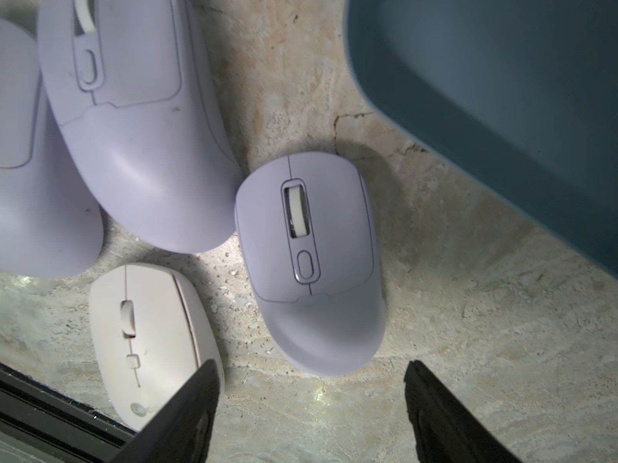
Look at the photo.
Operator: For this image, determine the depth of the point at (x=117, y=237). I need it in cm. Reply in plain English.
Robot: From where the picture was taken, the point at (x=117, y=237) is about 14.2 cm away.
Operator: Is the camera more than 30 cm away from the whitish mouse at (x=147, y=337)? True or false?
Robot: false
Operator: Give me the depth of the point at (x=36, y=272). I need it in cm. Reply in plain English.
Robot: The distance from the camera to the point at (x=36, y=272) is 12.6 cm.
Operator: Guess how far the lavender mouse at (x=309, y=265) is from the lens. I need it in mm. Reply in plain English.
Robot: The lavender mouse at (x=309, y=265) has a depth from the camera of 105 mm.
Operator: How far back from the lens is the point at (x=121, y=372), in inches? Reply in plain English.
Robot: The point at (x=121, y=372) appears at a camera distance of 5.1 in.
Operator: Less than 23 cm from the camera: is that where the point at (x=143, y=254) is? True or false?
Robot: true
